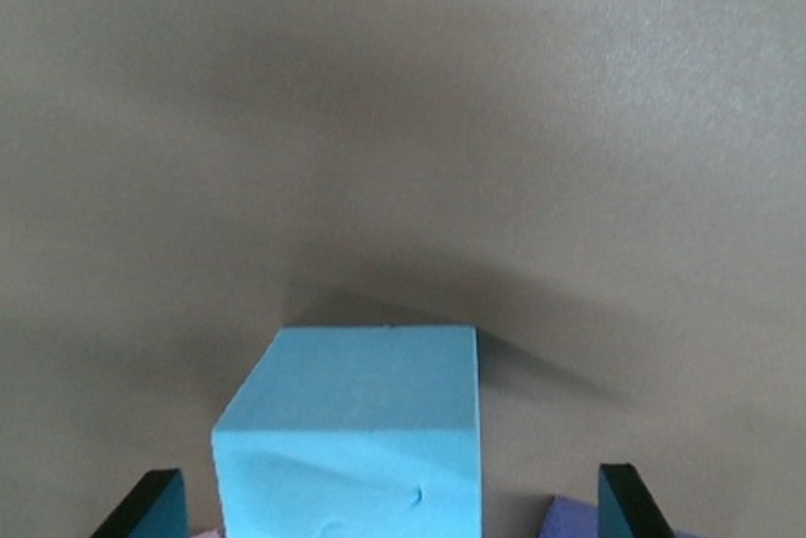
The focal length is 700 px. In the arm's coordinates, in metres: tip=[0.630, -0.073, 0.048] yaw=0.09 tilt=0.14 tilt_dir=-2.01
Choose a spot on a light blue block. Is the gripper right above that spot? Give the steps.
Light blue block: at (348, 437)
Spot straight below the gripper: (392, 479)
Error right in the image ≈ -0.010 m
Error up in the image ≈ 0.013 m
Image right, in the arm's axes = (cos(yaw), sin(yaw)) = (cos(0.09), sin(0.09)) = (0.996, 0.090)
Image up, in the arm's axes = (-sin(yaw), cos(yaw)) = (-0.090, 0.996)
Move = error right × image right + error up × image up = -0.010 × (0.996, 0.090) + 0.013 × (-0.090, 0.996) = (-0.011, 0.012) m
Target = tip + move = (0.630, -0.073) + (-0.011, 0.012) = (0.619, -0.061) m
Length of the move = √((-0.011)² + 0.012²) = 0.016 m
Lined up (within 0.02 m)? 0.016 < 0.02, so yes
